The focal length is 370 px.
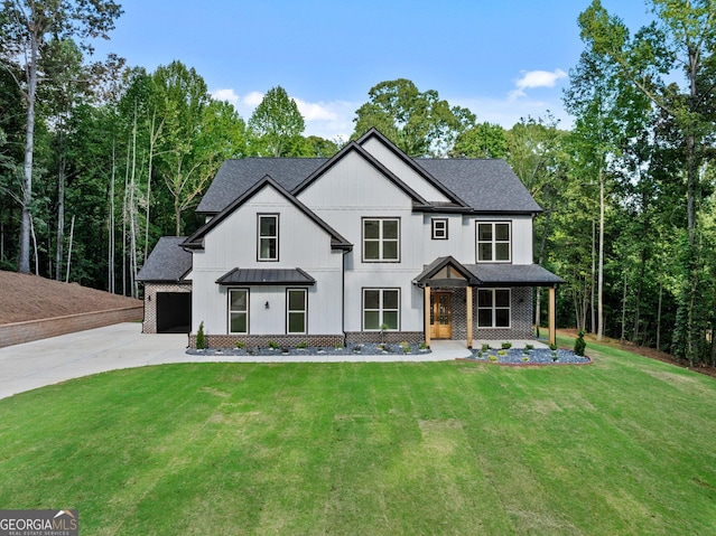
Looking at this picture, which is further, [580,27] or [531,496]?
[580,27]

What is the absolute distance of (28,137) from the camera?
23.7 m

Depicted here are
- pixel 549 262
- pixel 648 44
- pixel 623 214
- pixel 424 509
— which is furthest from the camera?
pixel 549 262

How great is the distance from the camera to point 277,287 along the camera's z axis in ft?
48.3

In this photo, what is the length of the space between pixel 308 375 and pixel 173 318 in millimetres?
12208

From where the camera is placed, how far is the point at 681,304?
1755cm

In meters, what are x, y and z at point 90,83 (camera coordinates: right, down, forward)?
(-19.06, -13.15, 26.52)

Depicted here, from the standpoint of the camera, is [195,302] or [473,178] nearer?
[195,302]

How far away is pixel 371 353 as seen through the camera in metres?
14.1

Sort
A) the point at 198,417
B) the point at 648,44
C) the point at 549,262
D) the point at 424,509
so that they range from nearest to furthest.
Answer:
1. the point at 424,509
2. the point at 198,417
3. the point at 648,44
4. the point at 549,262

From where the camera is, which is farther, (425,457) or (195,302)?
(195,302)

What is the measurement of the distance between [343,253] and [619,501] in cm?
1134

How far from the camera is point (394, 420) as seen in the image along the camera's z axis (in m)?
8.03

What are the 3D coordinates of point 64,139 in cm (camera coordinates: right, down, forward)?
(-2334, -1024, 2962)

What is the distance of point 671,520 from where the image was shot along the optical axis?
5.06m

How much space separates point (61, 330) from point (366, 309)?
583 inches

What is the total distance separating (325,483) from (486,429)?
3.72 metres

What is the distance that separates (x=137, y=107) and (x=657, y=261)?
37.1 meters

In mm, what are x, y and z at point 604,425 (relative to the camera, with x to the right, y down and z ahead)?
(5281, 3386, 8000)

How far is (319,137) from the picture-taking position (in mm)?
39745

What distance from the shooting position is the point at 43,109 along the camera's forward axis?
28512mm

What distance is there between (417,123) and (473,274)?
2239 cm

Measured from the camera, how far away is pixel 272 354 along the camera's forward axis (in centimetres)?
1382
